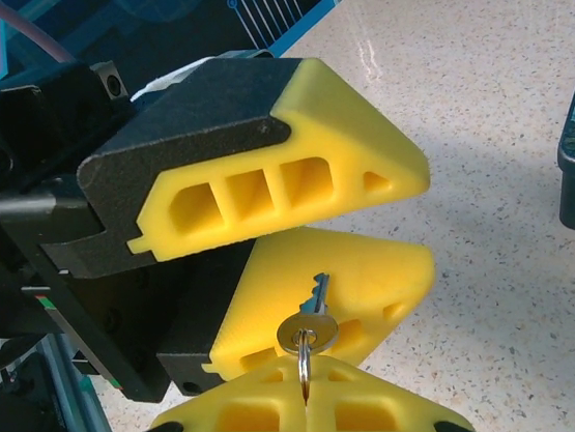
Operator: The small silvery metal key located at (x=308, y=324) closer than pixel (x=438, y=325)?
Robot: yep
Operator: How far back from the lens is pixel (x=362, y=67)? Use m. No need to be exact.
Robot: 0.55 meters
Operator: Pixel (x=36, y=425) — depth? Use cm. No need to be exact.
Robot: 37 centimeters
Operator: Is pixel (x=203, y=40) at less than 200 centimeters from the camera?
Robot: yep
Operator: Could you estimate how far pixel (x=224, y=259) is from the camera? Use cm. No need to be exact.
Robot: 13 centimeters
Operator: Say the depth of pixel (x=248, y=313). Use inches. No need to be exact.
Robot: 4 inches
